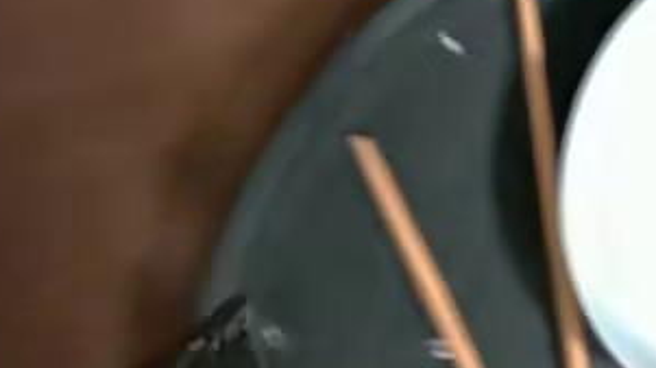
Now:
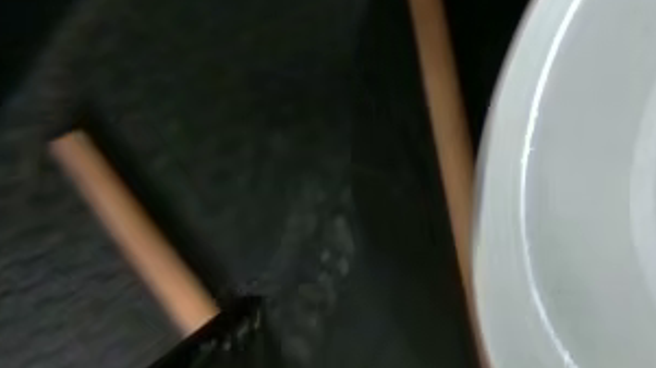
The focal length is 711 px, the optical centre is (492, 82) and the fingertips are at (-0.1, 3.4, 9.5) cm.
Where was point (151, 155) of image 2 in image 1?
[399, 150]
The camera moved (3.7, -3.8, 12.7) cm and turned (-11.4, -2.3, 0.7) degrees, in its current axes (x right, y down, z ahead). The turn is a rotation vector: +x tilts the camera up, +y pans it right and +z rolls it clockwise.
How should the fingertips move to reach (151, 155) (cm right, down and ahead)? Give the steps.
Same point in image 1: (399, 150)
Lens distortion: small
Without the rotation = (399, 150) rotated by (11.4, 2.3, -0.7) degrees = (428, 9)
Shift in x = 428 − 151 = 277 px
Pixels from centre = 428 − 492 = -64 px
Depth = (focal length × move right − pixels from centre × move ahead) ÷ shift = (711 × 3.7 − (-64) × 12.7) ÷ 277 = (2630.7 − (-812.8)) ÷ 277 = 3443.5 ÷ 277 = 12.4 cm
Right of the camera = (x − centre x) × depth ÷ focal length = (151 − 492) × 12.4 ÷ 711 = -5.9 cm
Down from the camera = (y − centre y) × depth ÷ focal length = (155 − 82) × 12.4 ÷ 711 = 1.3 cm
From the fingertips = (right, down, depth) − fingertips = (-5.9, 1.3, 12.4) − (-0.1, 3.4, 9.5) = (-5.8, -2.1, 2.9) cm
Between the fingers? no
